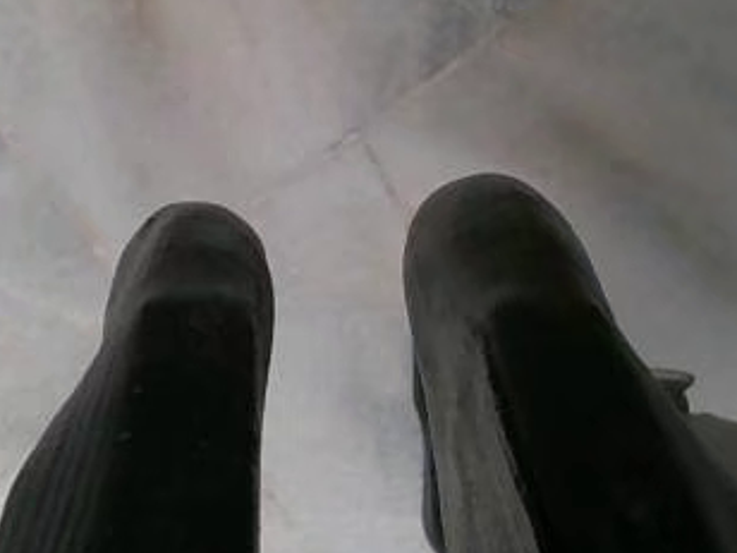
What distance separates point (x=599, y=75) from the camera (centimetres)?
66.2 cm
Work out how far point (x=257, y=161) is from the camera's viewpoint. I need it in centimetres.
67.4 cm
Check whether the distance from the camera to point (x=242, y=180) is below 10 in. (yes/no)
no
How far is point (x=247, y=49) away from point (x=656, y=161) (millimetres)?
283 mm
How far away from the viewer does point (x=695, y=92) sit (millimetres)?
662 mm
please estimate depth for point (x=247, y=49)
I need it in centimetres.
66.0 cm
